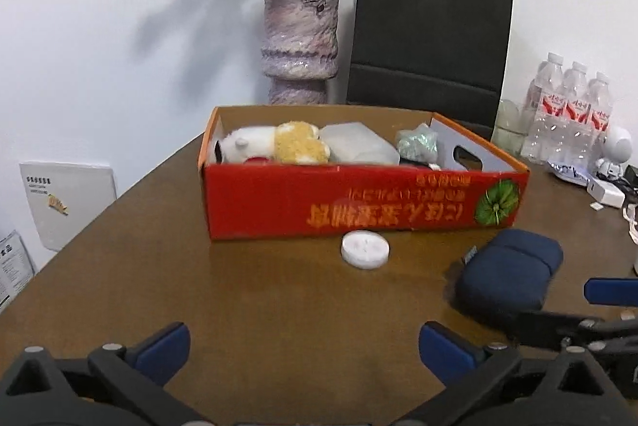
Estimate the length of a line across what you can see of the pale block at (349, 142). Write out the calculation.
True size ≈ 7.5 cm
Edges: (323, 142), (391, 144)
Apparent size = √((391 − 323)² + (144 − 142)²) = 68 px
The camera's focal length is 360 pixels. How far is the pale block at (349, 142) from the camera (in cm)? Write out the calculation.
Depth = focal length × true size / apparent size = 360 × 7.5 / 68 = 39.7 cm
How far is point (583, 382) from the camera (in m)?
0.068
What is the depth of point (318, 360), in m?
0.205
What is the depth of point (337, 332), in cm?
22.5
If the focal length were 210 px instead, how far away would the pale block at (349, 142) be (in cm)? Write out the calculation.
Depth = focal length × true size / apparent size = 210 × 7.5 / 68 = 23.2 cm
